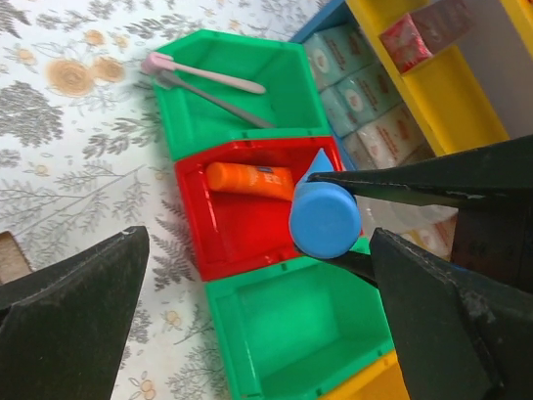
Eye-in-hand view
**How far away along the pointing direction is the grey toothbrush from the gripper fingertips? Round it.**
It's 10 inches.

**Must the end effector translate rightward to align with the grey toothbrush?**
No

**How far ahead of the fingertips is the orange tube, measured along the gripper's pointing direction? Round it.**
7 inches.

**In this wrist-cam shot, is the orange tube on the left or the right side of the fingers?**
Should be left.

